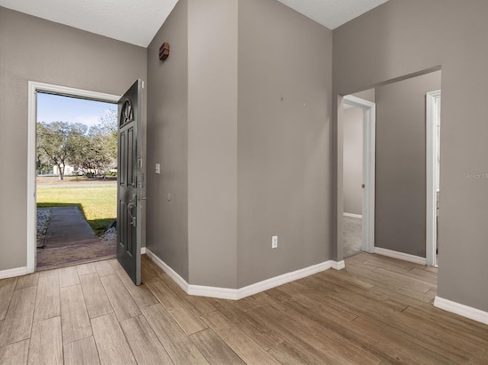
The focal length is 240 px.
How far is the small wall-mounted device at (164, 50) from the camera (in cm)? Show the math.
Edges: (164, 42), (163, 61)
Real size ≈ 21.8 cm
Size in the image = √((164 − 163)² + (61 − 42)²) = 19 px
Depth = focal length × real size ÷ size in the image = 240 × 21.8 ÷ 19 = 275.4 cm
